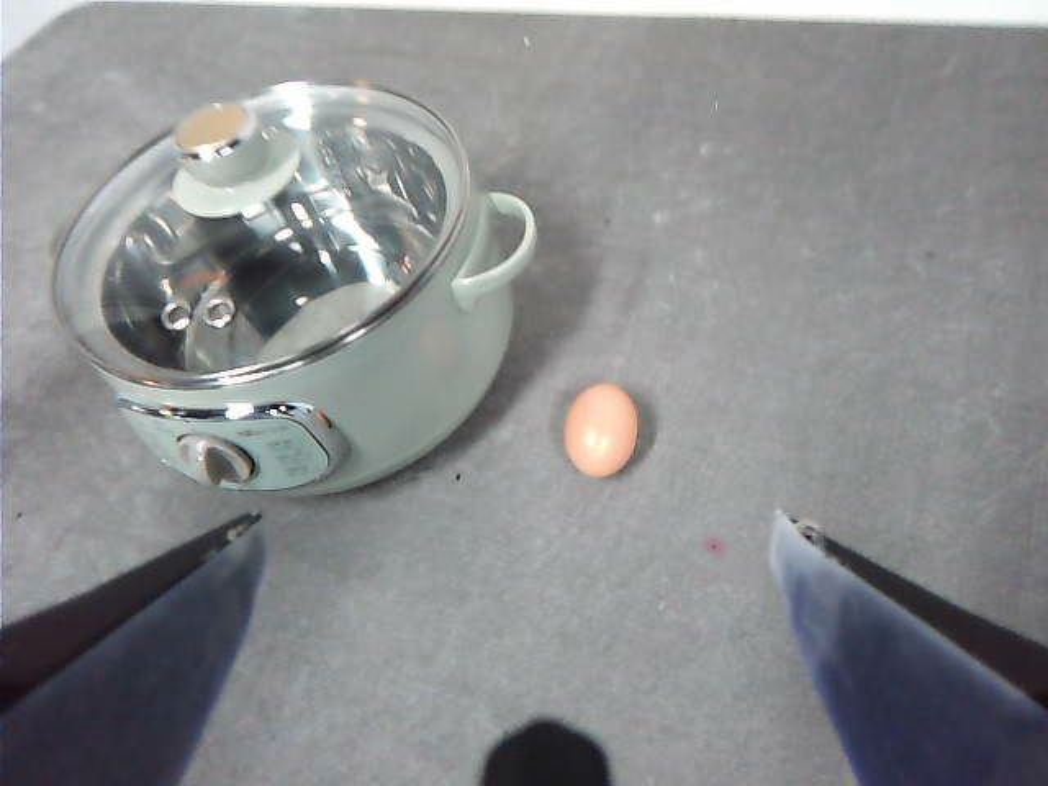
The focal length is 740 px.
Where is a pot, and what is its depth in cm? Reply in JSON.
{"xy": [310, 377], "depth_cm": 36.0}
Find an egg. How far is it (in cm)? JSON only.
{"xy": [601, 428], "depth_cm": 42.0}
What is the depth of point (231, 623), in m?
0.113
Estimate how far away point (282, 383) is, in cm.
35.7
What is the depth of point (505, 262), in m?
0.388
